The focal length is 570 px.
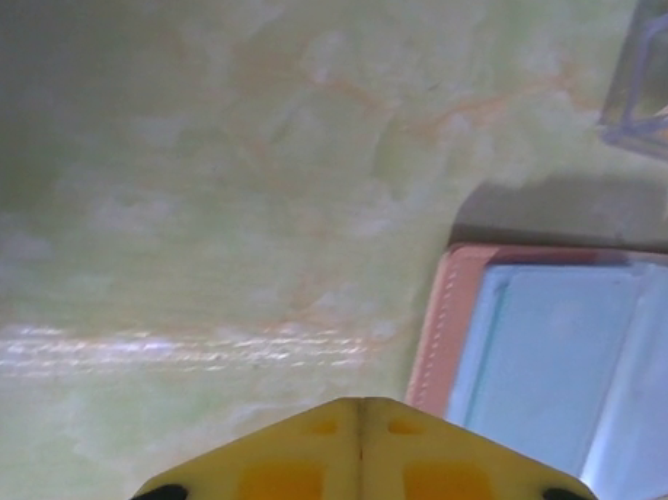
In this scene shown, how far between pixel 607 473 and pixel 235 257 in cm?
15.9

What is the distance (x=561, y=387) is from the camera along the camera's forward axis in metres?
0.176

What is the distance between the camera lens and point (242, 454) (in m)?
0.074

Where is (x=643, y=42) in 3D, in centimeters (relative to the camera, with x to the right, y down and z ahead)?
(9.0, -6.0, 15.9)

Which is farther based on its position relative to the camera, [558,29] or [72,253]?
[558,29]

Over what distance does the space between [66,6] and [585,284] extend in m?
0.148

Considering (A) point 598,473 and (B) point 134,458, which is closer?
(B) point 134,458

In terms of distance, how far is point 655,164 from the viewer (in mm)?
178

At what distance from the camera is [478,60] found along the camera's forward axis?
0.139 meters

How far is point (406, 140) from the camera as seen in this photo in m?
0.139

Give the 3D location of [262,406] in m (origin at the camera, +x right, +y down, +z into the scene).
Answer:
(-0.018, 0.039, 0.147)

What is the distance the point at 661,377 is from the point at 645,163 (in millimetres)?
77

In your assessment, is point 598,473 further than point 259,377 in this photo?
Yes

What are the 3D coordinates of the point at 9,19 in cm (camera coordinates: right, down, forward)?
(-5.7, -4.0, 9.9)

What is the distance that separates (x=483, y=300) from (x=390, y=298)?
1.00 inches

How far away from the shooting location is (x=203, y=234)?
12.6 cm

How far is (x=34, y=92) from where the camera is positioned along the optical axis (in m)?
0.104

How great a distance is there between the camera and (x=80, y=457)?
13.2 centimetres

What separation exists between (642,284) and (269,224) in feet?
0.407

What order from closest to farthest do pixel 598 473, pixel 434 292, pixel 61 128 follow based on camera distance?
1. pixel 61 128
2. pixel 434 292
3. pixel 598 473

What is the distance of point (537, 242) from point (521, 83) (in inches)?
1.89

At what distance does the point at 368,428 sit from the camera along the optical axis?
0.263 feet

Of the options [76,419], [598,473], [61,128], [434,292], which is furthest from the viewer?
[598,473]
